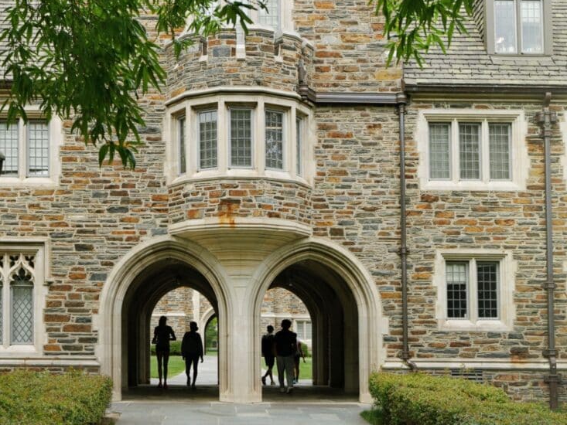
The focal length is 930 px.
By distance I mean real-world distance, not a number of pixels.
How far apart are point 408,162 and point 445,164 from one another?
0.83 m

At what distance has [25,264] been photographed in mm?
16313

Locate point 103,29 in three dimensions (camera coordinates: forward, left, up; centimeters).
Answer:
(809, 159, 161)

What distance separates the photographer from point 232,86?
15.9 metres

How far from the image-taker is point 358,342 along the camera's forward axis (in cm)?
1846

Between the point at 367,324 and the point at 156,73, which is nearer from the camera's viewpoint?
the point at 156,73

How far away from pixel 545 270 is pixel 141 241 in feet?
23.9

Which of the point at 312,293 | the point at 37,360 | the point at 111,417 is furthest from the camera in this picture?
the point at 312,293

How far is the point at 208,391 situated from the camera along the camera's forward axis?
19359mm

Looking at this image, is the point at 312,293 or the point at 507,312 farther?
the point at 312,293

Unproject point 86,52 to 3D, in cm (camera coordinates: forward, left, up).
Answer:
(815, 175, 142)

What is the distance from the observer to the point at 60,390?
10.7 m

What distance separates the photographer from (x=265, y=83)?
16.0 m

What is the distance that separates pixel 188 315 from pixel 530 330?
27530mm

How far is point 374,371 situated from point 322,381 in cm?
683

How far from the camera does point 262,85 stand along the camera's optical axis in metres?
16.0

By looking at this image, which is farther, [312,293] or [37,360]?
[312,293]

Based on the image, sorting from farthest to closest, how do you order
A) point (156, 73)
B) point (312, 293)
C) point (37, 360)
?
point (312, 293) → point (37, 360) → point (156, 73)

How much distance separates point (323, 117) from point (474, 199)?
311 cm

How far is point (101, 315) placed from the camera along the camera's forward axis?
53.0ft

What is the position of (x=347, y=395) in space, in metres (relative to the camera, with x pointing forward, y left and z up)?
(18.79, -1.29, -3.70)

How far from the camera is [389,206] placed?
16847mm

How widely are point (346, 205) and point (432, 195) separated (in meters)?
1.59
